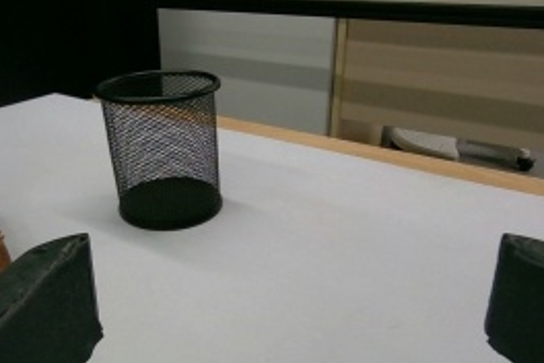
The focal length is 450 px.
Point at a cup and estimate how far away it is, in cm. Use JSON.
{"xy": [159, 102], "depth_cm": 28.8}
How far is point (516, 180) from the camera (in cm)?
45.1
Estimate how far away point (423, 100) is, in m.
1.402
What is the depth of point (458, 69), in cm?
130.4
